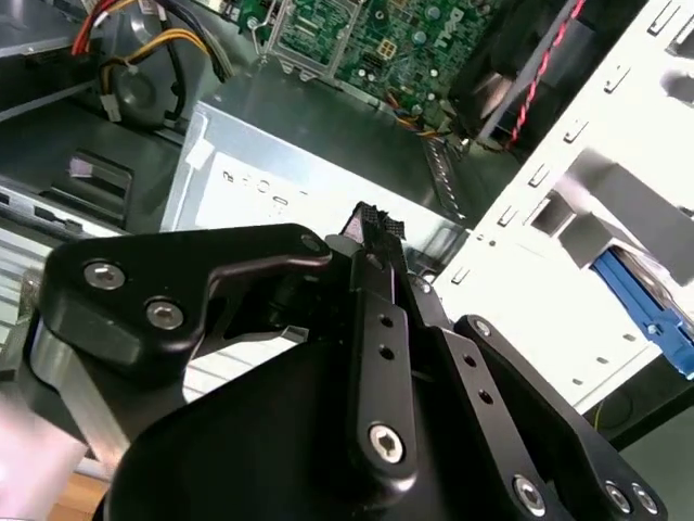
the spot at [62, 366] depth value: 2.8 in
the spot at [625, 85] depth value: 6.3 in
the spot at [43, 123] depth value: 11.3 in
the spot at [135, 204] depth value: 10.1 in
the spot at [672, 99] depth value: 12.5 in
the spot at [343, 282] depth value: 4.6 in
